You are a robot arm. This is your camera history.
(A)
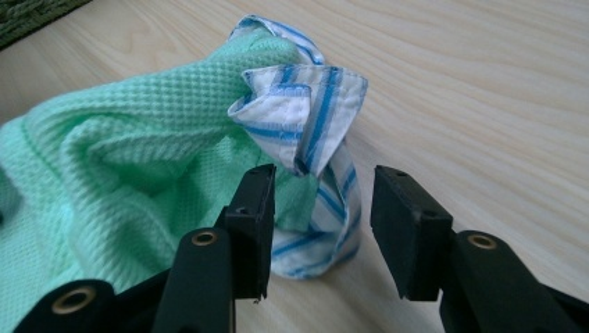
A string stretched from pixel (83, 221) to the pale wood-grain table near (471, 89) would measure 18 cm.
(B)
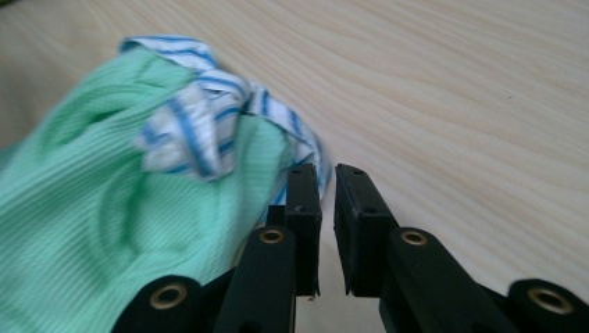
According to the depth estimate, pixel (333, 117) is 17 cm from the camera.
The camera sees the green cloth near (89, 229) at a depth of 10 cm.
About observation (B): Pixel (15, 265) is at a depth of 10 cm.
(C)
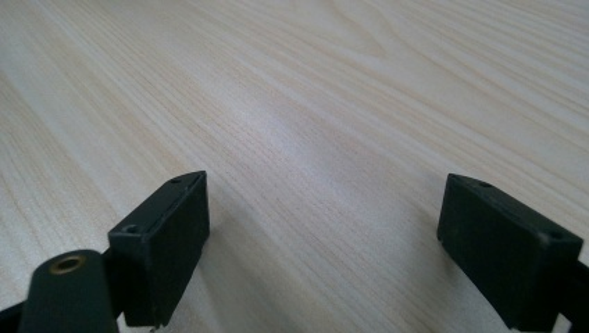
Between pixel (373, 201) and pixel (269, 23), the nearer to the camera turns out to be pixel (373, 201).
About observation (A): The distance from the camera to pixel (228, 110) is 10 cm.
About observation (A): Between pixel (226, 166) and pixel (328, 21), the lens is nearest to pixel (226, 166).
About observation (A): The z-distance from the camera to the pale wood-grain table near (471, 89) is 16 cm.
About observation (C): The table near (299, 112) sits 13 cm from the camera.
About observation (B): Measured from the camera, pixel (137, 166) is 12 cm away.
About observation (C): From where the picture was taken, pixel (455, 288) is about 9 cm away.
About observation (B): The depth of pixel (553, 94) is 16 cm.
